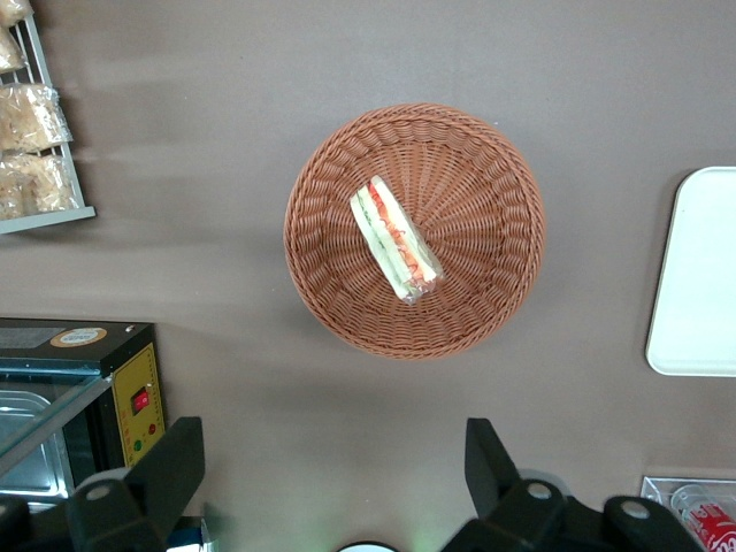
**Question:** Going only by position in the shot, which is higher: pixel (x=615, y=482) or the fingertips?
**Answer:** the fingertips

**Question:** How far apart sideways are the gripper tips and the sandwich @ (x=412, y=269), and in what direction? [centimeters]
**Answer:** right 5.5 cm

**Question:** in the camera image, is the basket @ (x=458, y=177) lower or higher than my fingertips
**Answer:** higher

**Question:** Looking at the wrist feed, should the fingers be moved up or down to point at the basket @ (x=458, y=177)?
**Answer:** up

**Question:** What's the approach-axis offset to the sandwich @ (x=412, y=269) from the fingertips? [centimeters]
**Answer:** 29.0 cm

